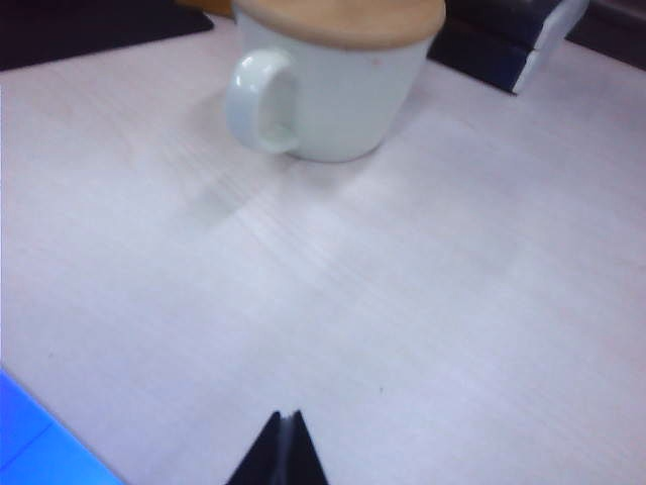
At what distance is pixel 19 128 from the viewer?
243 mm

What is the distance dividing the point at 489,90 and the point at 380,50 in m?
0.17

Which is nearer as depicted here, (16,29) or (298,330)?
(298,330)

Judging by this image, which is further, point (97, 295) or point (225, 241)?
point (225, 241)

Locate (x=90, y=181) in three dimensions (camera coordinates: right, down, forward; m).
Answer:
(-0.116, -0.029, 0.225)

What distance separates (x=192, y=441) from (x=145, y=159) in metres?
0.15

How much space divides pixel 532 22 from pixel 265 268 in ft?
0.82

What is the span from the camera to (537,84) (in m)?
0.35

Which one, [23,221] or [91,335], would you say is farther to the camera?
[23,221]

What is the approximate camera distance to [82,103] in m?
0.26

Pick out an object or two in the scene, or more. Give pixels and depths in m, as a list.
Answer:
- white mug [323,85]: 0.207 m

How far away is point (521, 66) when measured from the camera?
1.046ft

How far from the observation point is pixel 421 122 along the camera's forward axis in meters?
0.29

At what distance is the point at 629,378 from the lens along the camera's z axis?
19.2cm

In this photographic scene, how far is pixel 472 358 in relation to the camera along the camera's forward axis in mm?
188

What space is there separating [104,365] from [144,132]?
138 mm

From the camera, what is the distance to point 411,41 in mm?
200

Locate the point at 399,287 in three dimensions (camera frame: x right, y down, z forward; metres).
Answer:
(0.032, 0.021, 0.207)
